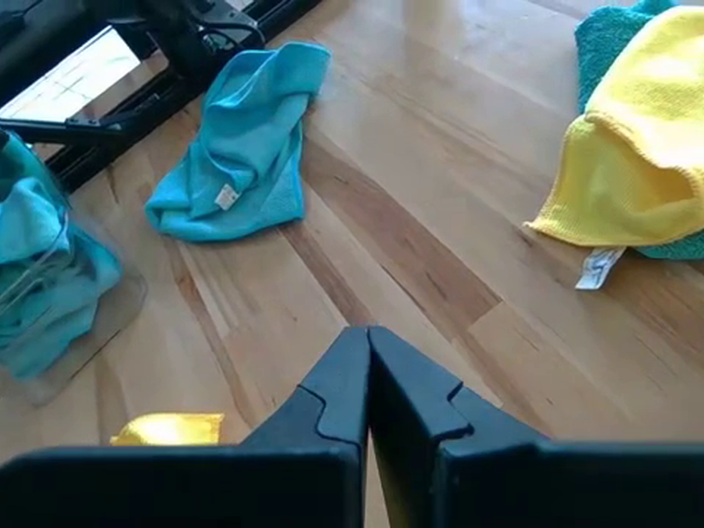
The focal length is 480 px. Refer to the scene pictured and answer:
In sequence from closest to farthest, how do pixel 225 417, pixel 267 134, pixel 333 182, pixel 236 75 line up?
1. pixel 225 417
2. pixel 333 182
3. pixel 267 134
4. pixel 236 75

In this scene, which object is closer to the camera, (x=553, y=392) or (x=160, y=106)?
(x=553, y=392)

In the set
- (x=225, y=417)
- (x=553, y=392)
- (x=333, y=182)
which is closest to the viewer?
(x=553, y=392)

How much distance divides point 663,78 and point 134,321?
435mm

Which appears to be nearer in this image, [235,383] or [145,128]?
[235,383]

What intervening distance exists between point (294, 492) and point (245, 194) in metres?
0.423

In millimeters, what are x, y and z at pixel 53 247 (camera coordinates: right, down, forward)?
(-229, -13, 351)

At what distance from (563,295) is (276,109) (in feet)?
1.041

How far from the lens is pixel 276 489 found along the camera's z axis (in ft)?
0.112

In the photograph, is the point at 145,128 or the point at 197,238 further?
the point at 145,128

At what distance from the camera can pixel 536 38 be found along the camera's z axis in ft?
1.375

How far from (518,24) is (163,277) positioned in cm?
39.7

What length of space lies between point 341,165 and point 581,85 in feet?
0.640

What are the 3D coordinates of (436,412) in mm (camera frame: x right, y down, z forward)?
(12, 21, 67)

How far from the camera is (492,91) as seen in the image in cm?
40.5

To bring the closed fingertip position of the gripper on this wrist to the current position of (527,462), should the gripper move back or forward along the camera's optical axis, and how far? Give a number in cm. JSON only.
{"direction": "back", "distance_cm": 6.9}

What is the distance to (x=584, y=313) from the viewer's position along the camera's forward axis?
0.286m

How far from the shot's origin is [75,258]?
37.8cm

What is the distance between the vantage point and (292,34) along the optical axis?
1.885 ft

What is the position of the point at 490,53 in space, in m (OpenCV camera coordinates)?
(0.122, -0.187, 0.430)

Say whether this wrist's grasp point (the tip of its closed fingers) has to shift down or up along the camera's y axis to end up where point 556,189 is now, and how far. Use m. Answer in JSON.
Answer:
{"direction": "up", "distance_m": 0.069}

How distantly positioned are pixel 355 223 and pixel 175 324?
0.570 feet

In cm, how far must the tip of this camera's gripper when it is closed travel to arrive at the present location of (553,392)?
19.9

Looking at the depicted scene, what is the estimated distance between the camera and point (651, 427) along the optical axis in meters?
0.246

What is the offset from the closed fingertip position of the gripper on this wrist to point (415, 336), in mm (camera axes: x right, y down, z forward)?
(37, 29, 205)

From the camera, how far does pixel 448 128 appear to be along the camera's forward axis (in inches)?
15.79

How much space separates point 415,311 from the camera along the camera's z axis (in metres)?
0.324
